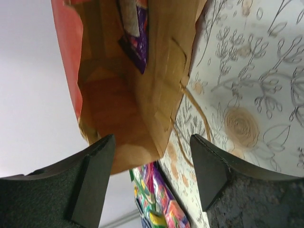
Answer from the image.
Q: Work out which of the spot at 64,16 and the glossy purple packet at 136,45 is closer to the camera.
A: the spot at 64,16
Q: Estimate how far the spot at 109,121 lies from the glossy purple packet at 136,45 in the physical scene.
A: approximately 19.5 centimeters
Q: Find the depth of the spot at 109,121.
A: approximately 43.3 centimeters
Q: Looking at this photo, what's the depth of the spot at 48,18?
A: approximately 46.8 centimeters
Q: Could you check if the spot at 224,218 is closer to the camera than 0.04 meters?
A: no
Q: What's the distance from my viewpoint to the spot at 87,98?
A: approximately 45.4 centimeters
